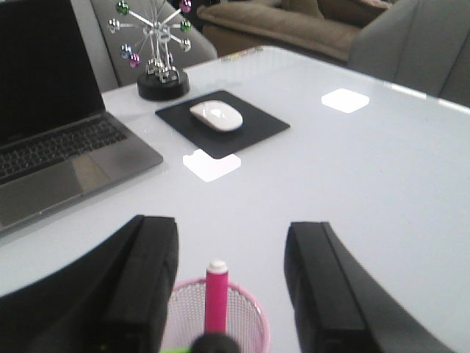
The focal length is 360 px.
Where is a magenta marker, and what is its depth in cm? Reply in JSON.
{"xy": [217, 270], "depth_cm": 24.6}
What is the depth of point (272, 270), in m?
0.385
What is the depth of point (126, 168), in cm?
51.5
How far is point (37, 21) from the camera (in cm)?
55.3
